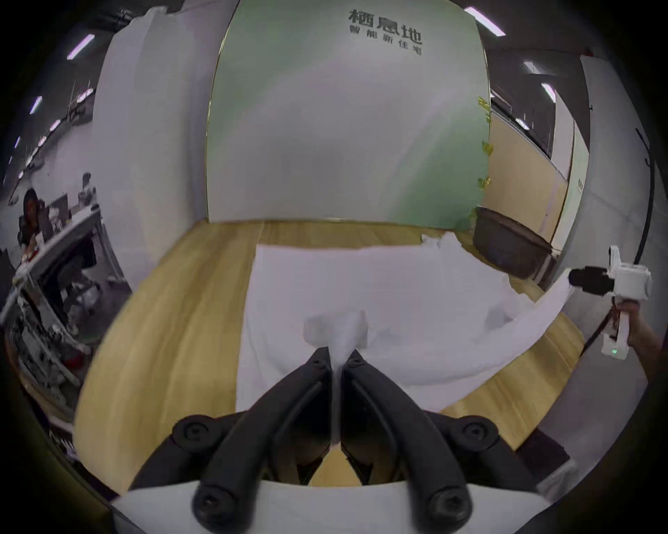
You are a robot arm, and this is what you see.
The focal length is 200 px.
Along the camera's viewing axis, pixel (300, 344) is 0.26 metres out.
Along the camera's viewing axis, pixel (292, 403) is 0.06 metres out.
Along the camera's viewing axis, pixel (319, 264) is 0.42 metres out.
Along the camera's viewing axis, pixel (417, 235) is 0.66 metres out.
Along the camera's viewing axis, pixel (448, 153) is 0.63 metres out.
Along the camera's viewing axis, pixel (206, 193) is 0.52 metres out.
